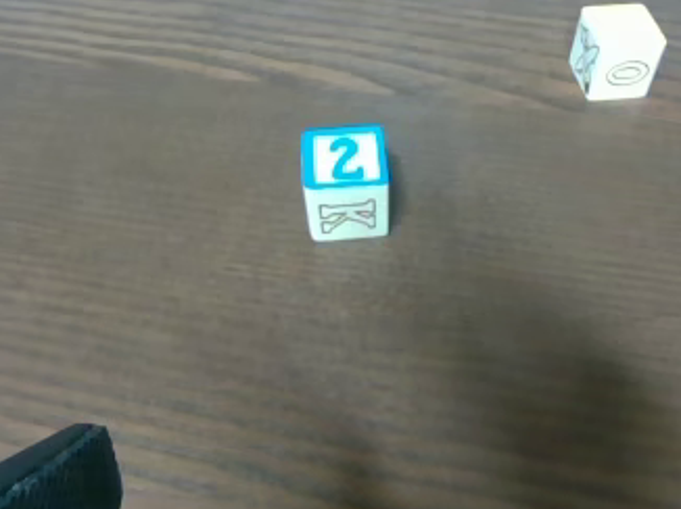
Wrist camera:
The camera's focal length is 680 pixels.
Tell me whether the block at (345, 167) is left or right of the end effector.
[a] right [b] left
b
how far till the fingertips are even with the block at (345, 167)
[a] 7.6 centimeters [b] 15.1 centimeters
b
